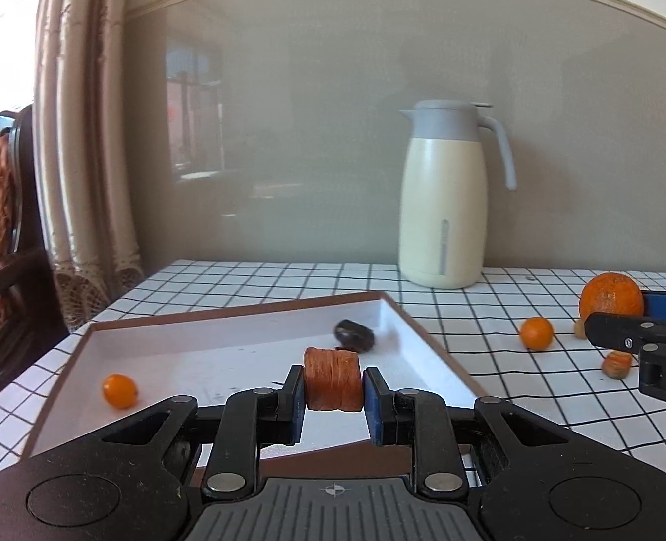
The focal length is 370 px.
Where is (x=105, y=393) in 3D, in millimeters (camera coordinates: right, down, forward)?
(-202, 107, 270)

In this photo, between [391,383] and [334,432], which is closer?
[334,432]

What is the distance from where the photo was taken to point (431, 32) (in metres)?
0.54

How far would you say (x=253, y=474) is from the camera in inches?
2.45

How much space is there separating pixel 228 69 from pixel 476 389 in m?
0.66

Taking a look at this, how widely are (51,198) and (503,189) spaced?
0.85 m

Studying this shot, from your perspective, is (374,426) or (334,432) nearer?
(374,426)

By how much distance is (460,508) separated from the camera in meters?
0.05

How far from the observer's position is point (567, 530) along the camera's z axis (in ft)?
0.13

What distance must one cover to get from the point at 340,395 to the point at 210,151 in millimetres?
637

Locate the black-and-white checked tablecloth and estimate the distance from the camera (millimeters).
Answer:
(484, 341), 398 millimeters

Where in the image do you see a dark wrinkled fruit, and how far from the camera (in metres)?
(354, 334), 0.363 metres

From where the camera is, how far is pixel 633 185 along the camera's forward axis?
0.55 meters

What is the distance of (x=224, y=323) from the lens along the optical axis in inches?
15.08

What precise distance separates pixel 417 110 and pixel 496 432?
1.661 ft

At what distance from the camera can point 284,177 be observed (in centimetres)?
65.5

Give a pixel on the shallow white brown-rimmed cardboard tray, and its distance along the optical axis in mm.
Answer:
[247, 314], 388 mm

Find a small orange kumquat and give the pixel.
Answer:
(119, 391)

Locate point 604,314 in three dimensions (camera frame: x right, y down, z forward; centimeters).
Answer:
(14.5, 2.2, 15.8)

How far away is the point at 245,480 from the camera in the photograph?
6.0 centimetres

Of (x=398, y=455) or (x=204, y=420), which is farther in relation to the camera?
(x=398, y=455)
